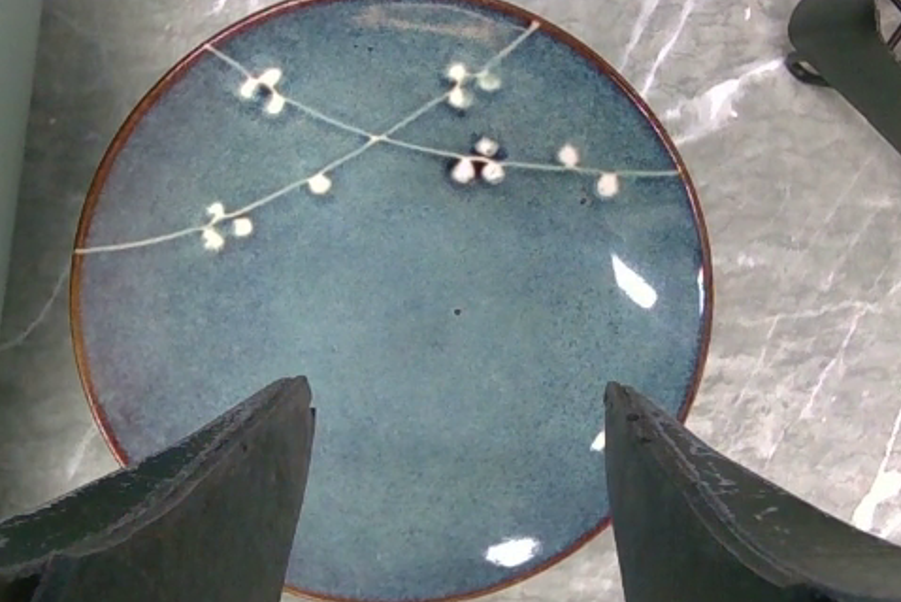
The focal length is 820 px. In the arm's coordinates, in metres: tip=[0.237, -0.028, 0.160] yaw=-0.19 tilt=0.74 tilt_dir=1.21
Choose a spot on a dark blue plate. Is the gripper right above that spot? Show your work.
Dark blue plate: at (393, 216)
Spot straight below the gripper: (409, 290)
Error right in the picture ≈ -0.006 m
Error up in the picture ≈ 0.026 m
Picture right, in the arm's axes = (cos(yaw), sin(yaw)) = (cos(-0.19), sin(-0.19)) = (0.982, -0.189)
Picture up, in the arm's axes = (-sin(yaw), cos(yaw)) = (0.189, 0.982)
Move = error right × picture right + error up × picture up = -0.006 × (0.982, -0.189) + 0.026 × (0.189, 0.982) = (-0.001, 0.027) m
Goal = tip + move = (0.237, -0.028) + (-0.001, 0.027) = (0.236, -0.001) m
Distance to move = √((-0.001)² + 0.027²) = 0.027 m
Lined up (within 0.02 m)? 0.027 ≥ 0.02, so no
